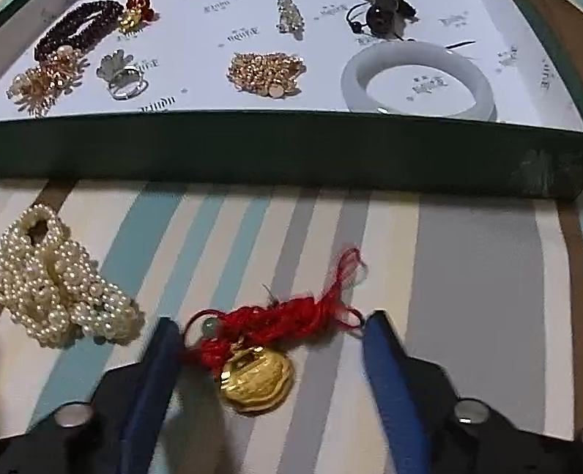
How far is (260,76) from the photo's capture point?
200 millimetres

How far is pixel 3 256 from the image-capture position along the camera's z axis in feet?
0.436

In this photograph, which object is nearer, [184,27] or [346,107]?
[346,107]

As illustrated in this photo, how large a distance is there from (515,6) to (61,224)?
0.805 ft

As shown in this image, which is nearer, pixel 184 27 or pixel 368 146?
pixel 368 146

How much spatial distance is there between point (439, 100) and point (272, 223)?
0.324ft

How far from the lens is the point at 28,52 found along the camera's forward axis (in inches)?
10.00

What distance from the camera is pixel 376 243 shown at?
147 mm

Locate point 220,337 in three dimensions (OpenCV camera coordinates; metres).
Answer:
(-0.020, 0.028, 0.122)

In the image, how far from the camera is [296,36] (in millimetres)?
228

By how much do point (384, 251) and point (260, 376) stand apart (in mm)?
57

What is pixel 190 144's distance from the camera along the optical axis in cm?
15.0

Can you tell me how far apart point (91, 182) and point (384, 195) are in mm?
117

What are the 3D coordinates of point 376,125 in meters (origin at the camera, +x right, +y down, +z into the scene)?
(0.026, -0.034, 0.134)

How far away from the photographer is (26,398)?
0.118 m

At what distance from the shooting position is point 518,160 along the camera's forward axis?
0.452 feet

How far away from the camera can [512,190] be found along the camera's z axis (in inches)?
5.93

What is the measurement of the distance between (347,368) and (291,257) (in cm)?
4.1

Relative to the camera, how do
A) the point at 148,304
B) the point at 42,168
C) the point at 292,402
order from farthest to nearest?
the point at 42,168 → the point at 148,304 → the point at 292,402

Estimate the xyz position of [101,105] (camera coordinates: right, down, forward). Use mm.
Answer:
(-95, -65, 203)

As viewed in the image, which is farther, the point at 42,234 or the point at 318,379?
the point at 42,234

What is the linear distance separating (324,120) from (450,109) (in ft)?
0.264

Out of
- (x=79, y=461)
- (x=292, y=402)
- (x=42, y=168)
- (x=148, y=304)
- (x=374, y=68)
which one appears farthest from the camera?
(x=374, y=68)
